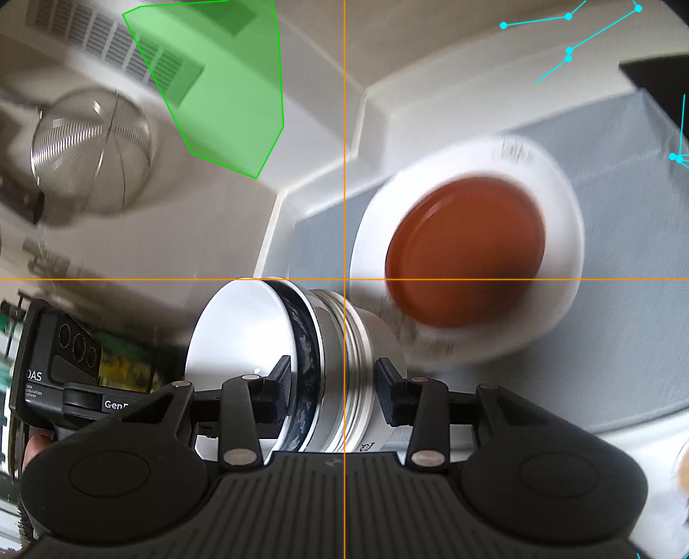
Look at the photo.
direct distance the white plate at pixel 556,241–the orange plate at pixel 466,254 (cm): 8.3
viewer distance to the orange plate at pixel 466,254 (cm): 25.6
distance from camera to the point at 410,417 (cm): 9.6
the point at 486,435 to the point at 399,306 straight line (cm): 20.9
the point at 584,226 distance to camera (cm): 19.2
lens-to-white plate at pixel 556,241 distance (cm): 18.8
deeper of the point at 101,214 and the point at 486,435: point at 101,214
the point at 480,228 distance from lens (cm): 25.2
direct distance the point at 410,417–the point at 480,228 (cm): 20.8
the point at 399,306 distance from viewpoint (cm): 27.4
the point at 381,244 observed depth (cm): 31.3
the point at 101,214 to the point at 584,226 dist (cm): 45.8
